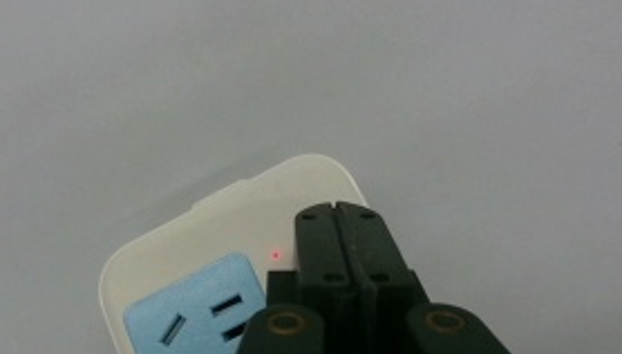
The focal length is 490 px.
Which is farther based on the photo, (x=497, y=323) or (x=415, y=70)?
(x=415, y=70)

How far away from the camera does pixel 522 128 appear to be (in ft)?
0.476

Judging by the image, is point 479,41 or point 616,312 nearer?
point 616,312

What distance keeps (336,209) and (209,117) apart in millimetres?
63

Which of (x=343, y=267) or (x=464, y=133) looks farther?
(x=464, y=133)

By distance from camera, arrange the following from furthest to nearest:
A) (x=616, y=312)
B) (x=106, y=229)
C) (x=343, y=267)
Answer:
1. (x=106, y=229)
2. (x=616, y=312)
3. (x=343, y=267)

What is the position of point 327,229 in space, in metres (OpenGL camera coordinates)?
(0.003, -0.011, -0.099)

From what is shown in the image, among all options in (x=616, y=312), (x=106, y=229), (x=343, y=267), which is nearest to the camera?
(x=343, y=267)

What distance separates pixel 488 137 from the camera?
0.478 ft

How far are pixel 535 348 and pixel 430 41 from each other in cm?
9.5

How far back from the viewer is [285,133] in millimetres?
153

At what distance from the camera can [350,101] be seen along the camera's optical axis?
0.503 feet

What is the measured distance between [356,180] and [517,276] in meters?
0.053

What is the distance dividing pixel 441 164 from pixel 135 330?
96 millimetres

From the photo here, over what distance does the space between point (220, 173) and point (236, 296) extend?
0.165 ft

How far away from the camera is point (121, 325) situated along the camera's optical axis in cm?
11.4

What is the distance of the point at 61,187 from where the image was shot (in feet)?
0.515

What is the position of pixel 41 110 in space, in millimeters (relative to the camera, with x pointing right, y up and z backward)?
(-93, 23, -165)

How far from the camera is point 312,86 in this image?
0.512ft

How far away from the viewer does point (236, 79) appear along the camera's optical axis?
160 millimetres

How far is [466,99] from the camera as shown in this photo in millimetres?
149

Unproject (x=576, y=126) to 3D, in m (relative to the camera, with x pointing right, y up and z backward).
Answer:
(0.077, 0.014, -0.144)

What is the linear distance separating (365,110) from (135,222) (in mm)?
80
